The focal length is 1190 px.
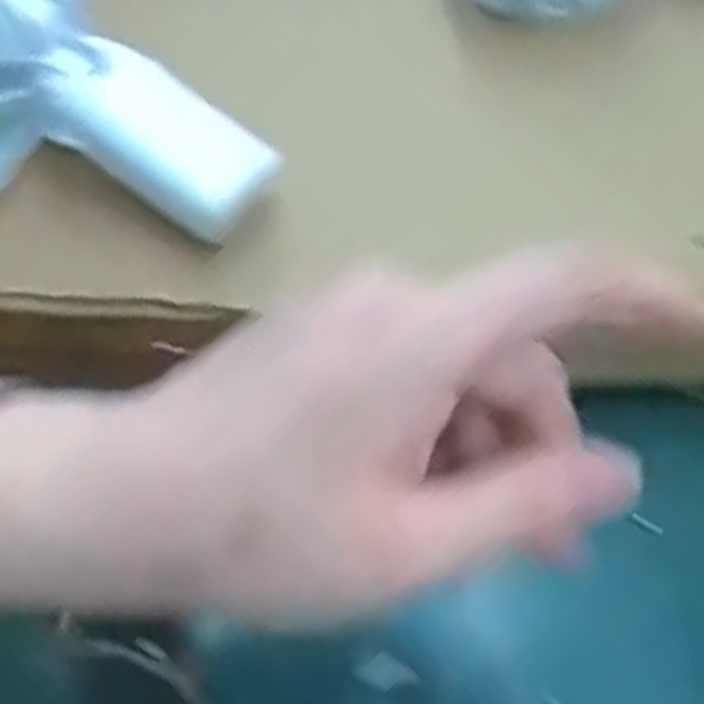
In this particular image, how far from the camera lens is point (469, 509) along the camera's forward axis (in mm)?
264

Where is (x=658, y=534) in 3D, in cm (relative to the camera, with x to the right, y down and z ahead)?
(10.4, 6.2, 40.8)

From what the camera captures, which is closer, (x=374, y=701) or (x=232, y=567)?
(x=232, y=567)

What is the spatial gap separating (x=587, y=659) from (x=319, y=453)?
173 mm

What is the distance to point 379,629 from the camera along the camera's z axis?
379mm

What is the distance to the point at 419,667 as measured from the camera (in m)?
0.376

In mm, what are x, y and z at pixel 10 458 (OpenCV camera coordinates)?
(-79, 25, 271)

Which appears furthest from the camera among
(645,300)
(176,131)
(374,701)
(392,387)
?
(176,131)

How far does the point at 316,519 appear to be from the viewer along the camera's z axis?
25.5 centimetres

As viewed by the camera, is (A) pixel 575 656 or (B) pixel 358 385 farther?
(A) pixel 575 656

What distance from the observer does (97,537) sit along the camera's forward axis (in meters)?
0.261

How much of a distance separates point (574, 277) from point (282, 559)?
89 mm

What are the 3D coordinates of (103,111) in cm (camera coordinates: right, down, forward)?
(-9.7, -9.4, 46.6)

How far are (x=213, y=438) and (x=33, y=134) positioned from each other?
253mm

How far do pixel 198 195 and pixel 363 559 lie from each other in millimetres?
229

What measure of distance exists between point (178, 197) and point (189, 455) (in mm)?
216

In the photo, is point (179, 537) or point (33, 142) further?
point (33, 142)

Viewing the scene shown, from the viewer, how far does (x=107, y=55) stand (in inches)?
18.49

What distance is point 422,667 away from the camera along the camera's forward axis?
14.79 inches

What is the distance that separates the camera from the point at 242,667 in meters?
0.372

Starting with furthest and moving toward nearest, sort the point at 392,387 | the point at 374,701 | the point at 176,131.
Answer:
the point at 176,131 > the point at 374,701 > the point at 392,387

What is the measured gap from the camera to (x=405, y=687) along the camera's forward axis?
373mm

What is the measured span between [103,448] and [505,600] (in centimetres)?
17.1
